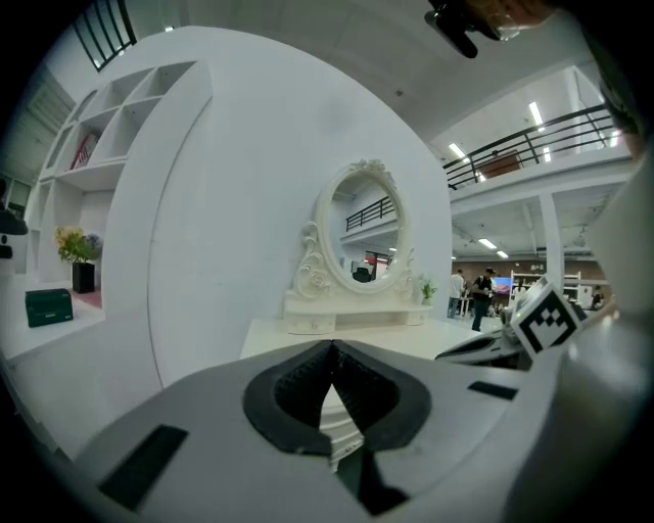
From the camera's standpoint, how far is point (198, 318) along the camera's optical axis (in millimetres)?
499

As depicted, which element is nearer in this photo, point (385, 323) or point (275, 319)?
point (275, 319)

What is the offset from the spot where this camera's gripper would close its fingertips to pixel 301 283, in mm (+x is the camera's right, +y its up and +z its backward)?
(-108, -34, -500)

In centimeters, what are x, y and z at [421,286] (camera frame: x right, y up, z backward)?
(54.4, -14.2, -79.5)

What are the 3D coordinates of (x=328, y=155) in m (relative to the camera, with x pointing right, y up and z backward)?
(0.009, 0.551, -0.703)

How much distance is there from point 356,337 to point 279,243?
0.48 meters

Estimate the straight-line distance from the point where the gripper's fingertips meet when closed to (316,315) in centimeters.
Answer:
41.2

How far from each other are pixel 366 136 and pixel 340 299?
0.99 m

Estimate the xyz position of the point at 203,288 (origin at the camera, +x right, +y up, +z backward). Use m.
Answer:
(-0.492, -0.107, -0.515)

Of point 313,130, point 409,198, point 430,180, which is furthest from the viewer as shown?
point 430,180

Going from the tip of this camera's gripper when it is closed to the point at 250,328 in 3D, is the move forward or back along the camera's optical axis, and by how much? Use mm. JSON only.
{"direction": "forward", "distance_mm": 370}

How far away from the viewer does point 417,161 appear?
0.96 meters

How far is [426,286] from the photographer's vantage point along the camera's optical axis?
2.559 feet

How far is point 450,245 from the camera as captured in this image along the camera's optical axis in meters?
1.05

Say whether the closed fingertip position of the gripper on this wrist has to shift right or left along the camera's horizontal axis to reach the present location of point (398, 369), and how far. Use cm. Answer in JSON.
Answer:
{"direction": "right", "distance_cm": 2.8}

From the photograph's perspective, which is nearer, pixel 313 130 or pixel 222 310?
pixel 222 310

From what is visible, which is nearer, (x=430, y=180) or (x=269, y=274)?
(x=269, y=274)

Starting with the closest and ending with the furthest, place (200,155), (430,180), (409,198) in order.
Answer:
(200,155)
(409,198)
(430,180)

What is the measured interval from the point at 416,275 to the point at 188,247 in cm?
115.5

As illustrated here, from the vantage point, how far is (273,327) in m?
0.52

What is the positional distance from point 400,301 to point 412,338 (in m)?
0.27

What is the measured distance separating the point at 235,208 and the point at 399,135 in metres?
1.25

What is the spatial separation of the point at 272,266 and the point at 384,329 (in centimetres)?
55.5

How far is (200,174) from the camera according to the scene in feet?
1.65

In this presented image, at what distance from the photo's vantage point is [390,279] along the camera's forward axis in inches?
29.88

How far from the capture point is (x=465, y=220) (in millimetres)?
2749

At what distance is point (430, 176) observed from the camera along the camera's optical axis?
101.4 cm
